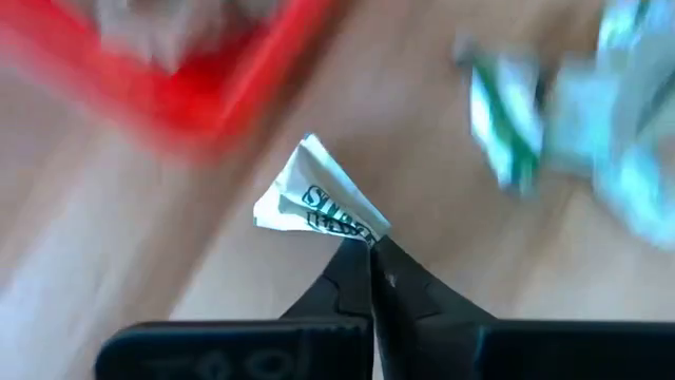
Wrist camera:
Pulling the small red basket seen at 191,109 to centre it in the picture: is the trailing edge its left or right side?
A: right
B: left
B
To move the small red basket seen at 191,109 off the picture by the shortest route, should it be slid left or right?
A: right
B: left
B
